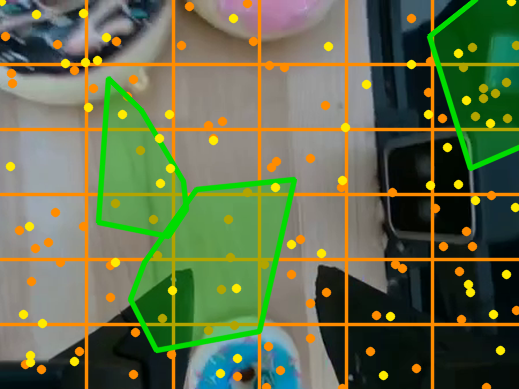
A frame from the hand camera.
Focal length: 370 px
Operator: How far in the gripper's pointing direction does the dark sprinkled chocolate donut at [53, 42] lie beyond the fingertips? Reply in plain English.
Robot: For the fingertips to be even with the dark sprinkled chocolate donut at [53, 42], the arm must advance 3.9 cm.
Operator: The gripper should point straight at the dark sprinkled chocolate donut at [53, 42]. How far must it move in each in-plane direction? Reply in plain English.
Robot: The in-plane displacement between the gripper axis and the dark sprinkled chocolate donut at [53, 42] amounts to 6.5 cm left and 6.6 cm up.
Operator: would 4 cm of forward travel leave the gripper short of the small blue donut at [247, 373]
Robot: Nope
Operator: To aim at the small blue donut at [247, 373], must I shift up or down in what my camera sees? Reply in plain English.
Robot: In my own camera frame, to point at the small blue donut at [247, 373] I have to go down.
